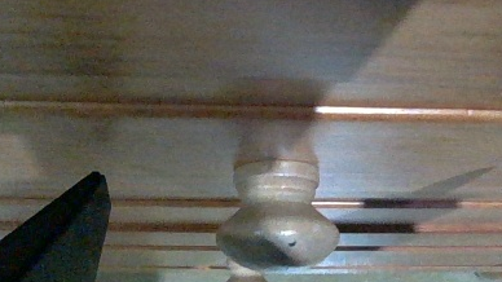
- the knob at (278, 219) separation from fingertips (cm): 1.1
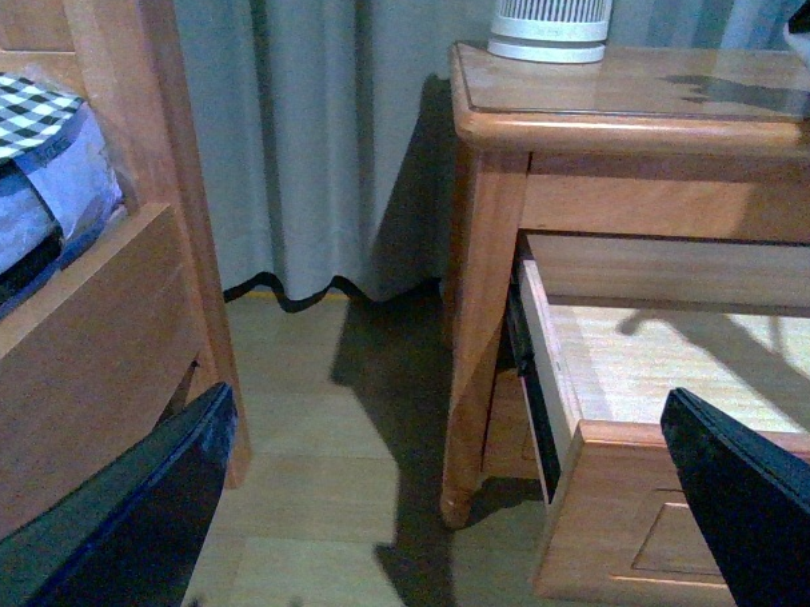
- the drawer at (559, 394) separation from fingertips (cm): 18.4
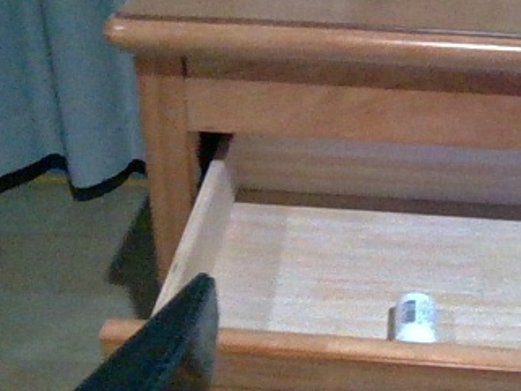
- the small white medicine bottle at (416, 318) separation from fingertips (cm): 34.8
